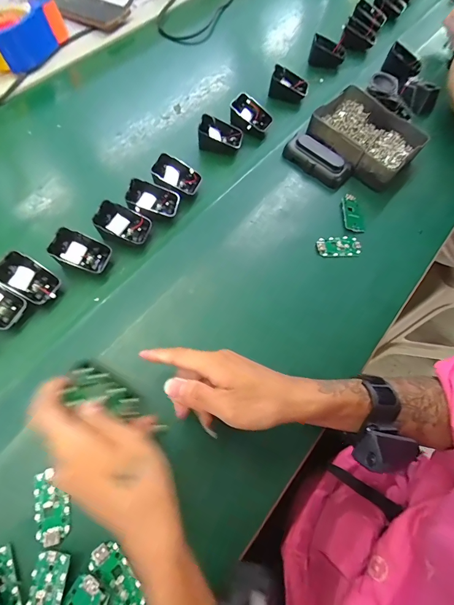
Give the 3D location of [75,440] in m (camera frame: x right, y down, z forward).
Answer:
(-0.114, 0.104, 0.256)

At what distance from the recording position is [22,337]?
0.411 m

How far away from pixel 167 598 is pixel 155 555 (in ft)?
0.094

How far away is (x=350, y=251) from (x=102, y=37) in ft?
2.117

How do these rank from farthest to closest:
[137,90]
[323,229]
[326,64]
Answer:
[137,90] → [326,64] → [323,229]

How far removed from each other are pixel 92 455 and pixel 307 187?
464 mm

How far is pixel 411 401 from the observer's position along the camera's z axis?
35.1 centimetres

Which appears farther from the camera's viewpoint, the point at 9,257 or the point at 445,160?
the point at 445,160

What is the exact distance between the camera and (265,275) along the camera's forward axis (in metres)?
0.473

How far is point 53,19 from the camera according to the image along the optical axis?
596mm

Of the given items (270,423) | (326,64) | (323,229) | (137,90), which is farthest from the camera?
(137,90)

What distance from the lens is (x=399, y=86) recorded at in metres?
0.623

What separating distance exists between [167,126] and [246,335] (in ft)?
1.274

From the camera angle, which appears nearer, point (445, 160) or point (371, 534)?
point (371, 534)

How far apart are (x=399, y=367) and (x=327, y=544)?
891mm

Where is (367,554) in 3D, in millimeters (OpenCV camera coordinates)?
(164, 295, 399)

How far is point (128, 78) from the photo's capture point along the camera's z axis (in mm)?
801

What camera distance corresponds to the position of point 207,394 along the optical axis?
0.298 meters

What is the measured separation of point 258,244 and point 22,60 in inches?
21.28

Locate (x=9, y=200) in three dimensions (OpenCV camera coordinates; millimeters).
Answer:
(-444, -207, 695)

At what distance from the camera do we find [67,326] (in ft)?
1.375

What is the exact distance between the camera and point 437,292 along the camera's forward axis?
82.3cm

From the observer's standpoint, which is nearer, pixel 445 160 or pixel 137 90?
pixel 445 160
